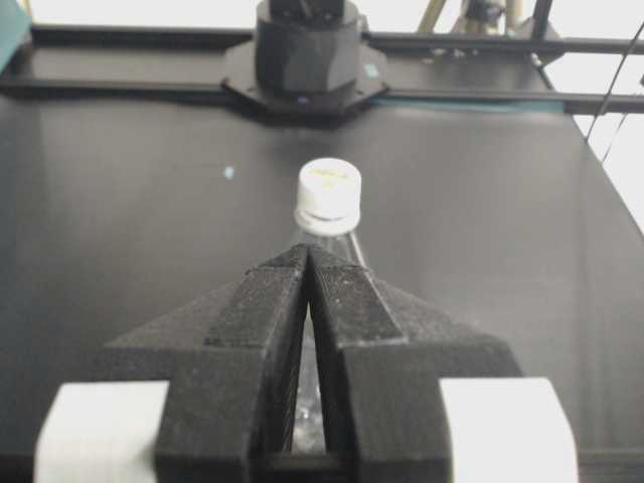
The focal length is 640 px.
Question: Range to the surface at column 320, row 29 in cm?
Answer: about 52.3 cm

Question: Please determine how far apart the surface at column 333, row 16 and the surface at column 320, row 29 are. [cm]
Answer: about 2.3 cm

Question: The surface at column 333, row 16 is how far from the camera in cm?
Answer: about 53.6 cm

